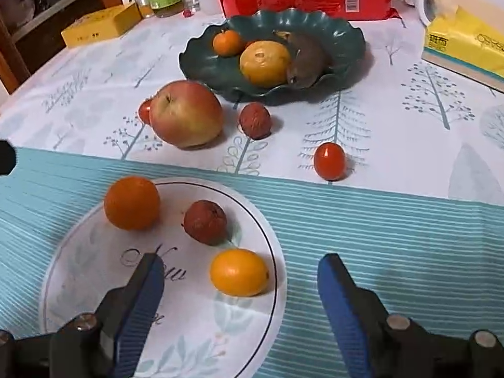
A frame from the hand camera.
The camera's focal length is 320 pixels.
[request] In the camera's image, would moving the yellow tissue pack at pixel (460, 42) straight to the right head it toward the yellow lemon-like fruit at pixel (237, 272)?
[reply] no
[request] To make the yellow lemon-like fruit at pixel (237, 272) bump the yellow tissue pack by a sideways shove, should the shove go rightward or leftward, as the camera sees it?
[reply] rightward
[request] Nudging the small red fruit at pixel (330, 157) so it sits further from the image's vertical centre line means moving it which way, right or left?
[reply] right
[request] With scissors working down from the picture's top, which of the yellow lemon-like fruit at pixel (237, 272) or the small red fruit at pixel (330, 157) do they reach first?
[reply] the small red fruit
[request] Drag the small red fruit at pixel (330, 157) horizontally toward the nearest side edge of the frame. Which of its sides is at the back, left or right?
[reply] left
